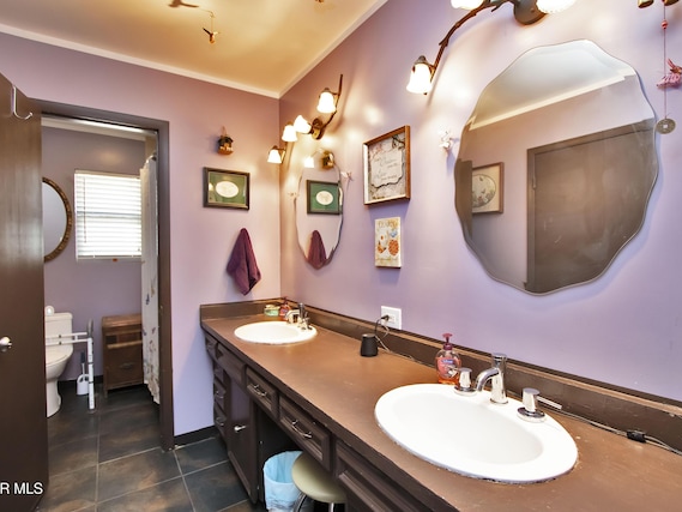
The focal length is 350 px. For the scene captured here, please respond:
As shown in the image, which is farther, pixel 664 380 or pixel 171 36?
pixel 171 36

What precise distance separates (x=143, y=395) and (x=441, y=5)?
3556 millimetres

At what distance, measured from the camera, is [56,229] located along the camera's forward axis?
124 inches

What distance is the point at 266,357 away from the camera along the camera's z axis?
150cm

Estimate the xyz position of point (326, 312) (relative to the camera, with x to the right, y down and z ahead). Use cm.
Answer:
(-9, 33, 206)

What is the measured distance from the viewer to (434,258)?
1405mm

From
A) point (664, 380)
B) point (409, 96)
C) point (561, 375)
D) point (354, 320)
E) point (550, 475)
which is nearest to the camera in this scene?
point (550, 475)

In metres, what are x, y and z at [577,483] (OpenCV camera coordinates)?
(0.46, 0.45, 0.68)

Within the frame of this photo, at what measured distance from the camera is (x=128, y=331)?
10.2ft

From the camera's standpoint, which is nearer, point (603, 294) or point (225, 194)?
point (603, 294)

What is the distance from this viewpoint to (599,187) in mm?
937

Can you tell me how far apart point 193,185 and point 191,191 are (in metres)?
0.04

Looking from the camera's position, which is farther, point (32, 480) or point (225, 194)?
point (225, 194)

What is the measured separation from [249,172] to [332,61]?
3.08ft

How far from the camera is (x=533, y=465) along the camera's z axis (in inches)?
28.1

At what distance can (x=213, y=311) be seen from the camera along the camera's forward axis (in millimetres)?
2368

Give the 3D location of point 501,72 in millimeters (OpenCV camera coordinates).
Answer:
(536, -612, 1160)

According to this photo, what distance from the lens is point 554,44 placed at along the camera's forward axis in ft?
3.36

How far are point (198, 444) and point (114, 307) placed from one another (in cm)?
180

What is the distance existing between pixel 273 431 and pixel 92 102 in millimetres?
2096

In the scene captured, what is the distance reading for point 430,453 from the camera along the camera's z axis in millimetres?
752

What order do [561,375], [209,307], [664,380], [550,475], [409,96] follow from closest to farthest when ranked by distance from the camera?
[550,475] < [664,380] < [561,375] < [409,96] < [209,307]

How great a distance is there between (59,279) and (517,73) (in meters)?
3.79
